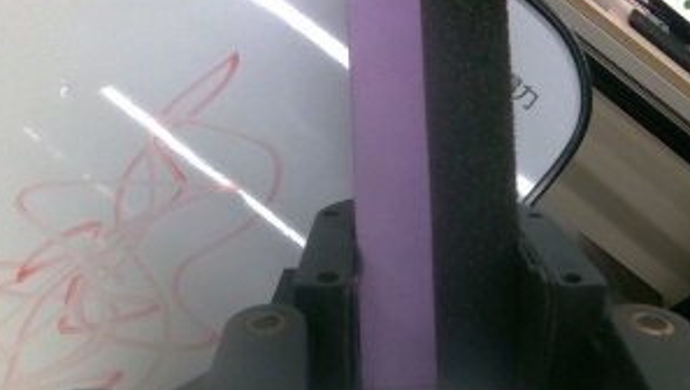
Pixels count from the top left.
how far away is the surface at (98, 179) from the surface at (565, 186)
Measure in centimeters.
Around 138.5 cm, point to point.
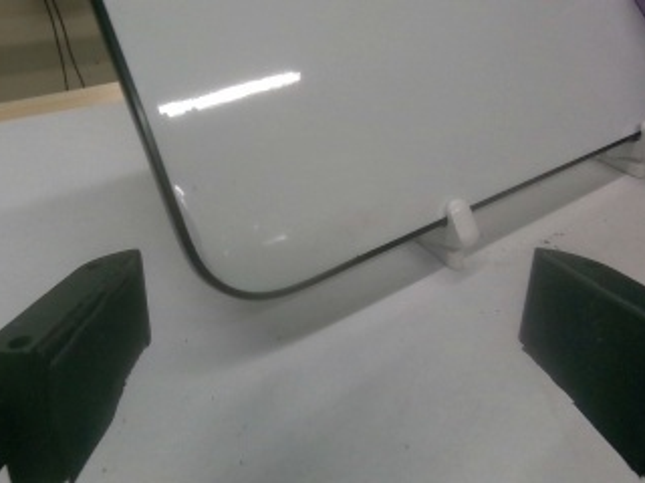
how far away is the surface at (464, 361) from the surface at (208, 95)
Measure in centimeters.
Around 14.8 cm, point to point.
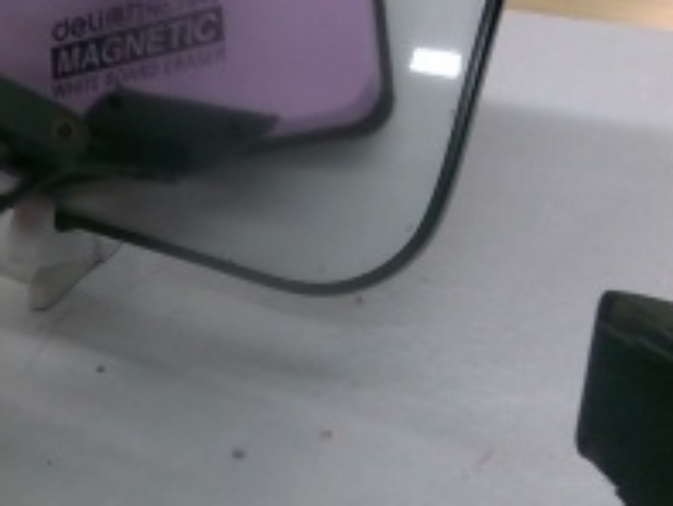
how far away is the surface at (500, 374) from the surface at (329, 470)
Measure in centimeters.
Around 5.5 cm, point to point.
